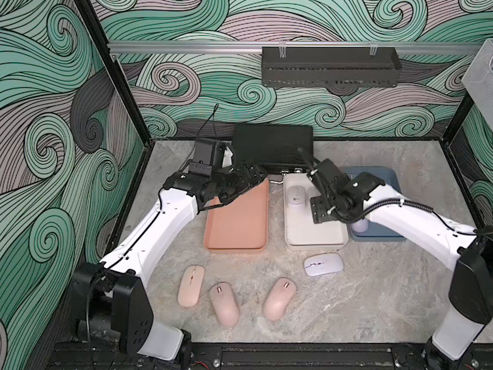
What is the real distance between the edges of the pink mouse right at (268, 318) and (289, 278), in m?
0.112
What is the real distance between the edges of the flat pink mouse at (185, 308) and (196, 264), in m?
0.111
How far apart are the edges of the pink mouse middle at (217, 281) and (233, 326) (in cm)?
12.0
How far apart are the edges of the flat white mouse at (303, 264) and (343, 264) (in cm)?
11.5
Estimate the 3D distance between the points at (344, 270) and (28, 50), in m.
0.944
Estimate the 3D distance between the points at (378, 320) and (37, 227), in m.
0.862
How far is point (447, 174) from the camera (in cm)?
114.2
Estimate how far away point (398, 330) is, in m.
0.800
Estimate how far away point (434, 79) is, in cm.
109.0
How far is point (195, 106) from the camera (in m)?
1.160
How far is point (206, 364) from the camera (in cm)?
74.0
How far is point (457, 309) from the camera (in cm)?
50.3
